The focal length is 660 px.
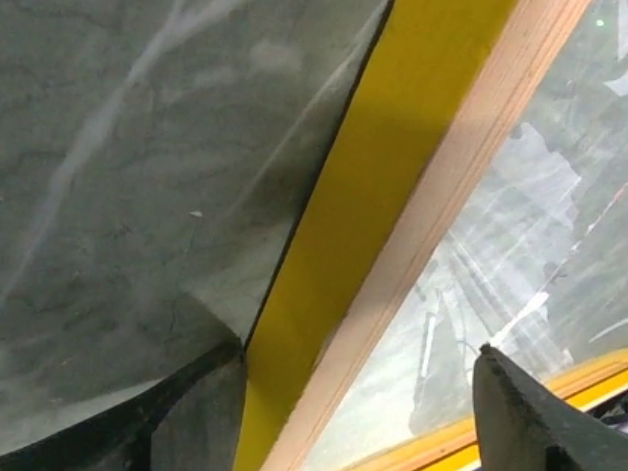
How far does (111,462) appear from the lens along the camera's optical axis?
82mm

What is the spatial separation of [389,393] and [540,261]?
0.069 meters

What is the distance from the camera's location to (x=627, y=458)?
7.8 cm

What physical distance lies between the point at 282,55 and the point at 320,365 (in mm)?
62

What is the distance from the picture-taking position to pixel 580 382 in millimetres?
365

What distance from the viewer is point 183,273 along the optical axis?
0.404 ft

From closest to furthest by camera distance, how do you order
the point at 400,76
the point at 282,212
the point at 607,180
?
1. the point at 400,76
2. the point at 282,212
3. the point at 607,180

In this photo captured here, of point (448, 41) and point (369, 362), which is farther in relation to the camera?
point (369, 362)

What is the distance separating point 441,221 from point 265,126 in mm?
35

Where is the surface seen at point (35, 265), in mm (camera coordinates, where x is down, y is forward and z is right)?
(5, 104, -42)

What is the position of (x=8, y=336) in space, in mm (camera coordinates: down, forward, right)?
(17, 112, -50)

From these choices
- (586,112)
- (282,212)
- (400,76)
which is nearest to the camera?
(400,76)

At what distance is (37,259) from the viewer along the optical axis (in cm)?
10.3

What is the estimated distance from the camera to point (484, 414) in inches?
4.82

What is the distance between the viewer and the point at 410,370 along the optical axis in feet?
0.721

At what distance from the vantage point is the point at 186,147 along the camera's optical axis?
0.335 ft

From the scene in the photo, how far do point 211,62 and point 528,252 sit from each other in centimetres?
13.5

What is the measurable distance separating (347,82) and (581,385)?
31.9 cm

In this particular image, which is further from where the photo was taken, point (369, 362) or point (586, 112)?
point (369, 362)

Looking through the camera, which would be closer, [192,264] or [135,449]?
[135,449]

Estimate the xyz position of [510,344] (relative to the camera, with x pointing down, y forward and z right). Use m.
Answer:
(0.044, 0.258, 0.081)

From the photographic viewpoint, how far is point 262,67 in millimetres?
98
